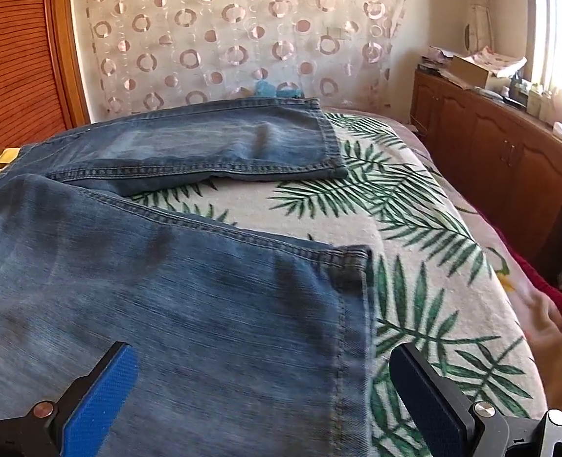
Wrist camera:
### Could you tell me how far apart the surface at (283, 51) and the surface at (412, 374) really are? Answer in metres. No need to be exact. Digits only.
2.13

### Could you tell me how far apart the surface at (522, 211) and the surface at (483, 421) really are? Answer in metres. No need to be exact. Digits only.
1.35

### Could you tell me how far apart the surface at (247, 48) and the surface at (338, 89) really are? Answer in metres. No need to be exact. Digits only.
0.67

